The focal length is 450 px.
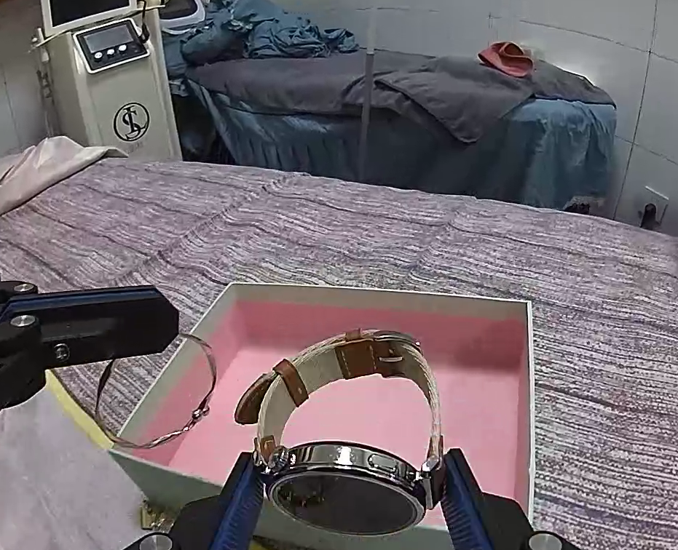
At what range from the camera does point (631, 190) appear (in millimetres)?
1149

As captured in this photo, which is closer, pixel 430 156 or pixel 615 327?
pixel 615 327

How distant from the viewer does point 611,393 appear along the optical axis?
0.760 ft

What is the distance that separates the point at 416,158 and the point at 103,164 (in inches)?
23.89

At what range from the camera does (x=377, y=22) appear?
5.797 feet

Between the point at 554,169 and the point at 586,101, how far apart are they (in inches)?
9.58

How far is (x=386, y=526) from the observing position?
0.10 metres

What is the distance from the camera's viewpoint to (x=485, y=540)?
71 millimetres

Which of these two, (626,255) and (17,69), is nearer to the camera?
(626,255)

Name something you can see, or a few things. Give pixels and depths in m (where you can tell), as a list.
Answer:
- thin silver wire bangle [158, 393]
- screen [106, 40]: 1.195 m

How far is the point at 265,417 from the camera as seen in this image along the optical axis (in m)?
0.12

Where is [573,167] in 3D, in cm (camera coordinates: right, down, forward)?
(51.5, -25.8, 88.4)

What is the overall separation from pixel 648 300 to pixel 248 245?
1.179 feet

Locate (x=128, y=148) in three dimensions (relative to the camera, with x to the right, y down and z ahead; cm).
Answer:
(-71.0, -45.5, 136.6)

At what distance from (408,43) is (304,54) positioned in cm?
43.1

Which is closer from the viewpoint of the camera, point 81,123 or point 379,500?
point 379,500

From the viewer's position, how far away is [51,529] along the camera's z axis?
7.34 inches

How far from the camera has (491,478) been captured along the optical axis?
7.86 inches
